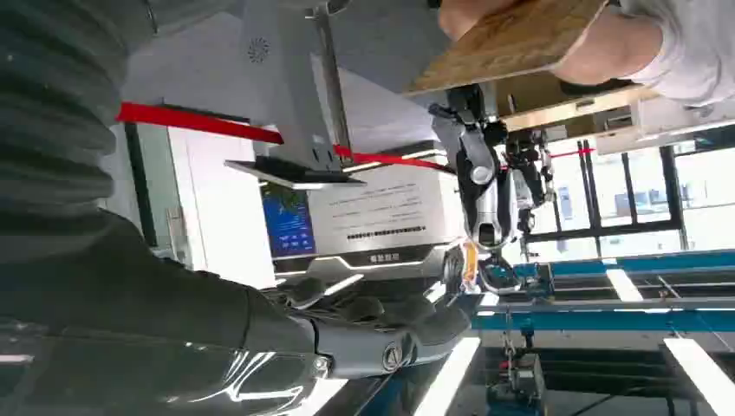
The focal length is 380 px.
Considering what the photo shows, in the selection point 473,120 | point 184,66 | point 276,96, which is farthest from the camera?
point 184,66

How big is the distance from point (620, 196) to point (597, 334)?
269.8 cm

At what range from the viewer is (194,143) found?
3.063 meters

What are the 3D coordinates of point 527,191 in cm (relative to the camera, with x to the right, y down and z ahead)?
(166.2, -20.6, 388.3)

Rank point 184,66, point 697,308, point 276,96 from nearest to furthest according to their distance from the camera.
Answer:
point 276,96 → point 184,66 → point 697,308

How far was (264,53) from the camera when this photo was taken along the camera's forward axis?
1.328 meters

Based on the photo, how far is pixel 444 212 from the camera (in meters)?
6.201

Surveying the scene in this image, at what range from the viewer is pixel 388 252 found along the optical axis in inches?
259.47

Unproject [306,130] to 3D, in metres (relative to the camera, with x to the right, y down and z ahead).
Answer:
(-0.215, -0.285, 1.328)

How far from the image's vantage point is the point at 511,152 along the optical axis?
4.022m

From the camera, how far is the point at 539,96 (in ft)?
7.614

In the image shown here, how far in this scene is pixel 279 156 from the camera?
4.452 feet

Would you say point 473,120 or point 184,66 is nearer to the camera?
point 473,120

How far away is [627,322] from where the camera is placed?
363.9 cm

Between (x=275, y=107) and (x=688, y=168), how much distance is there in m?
6.006

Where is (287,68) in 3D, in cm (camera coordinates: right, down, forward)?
(-27.7, -49.3, 130.0)

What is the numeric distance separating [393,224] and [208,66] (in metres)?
4.479

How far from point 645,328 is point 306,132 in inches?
156.29

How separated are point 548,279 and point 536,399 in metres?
2.399

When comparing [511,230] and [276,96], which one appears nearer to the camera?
[276,96]

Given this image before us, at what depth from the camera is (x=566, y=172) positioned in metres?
5.741

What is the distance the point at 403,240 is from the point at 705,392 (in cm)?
451.2

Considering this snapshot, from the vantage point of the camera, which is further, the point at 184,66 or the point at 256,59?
the point at 184,66
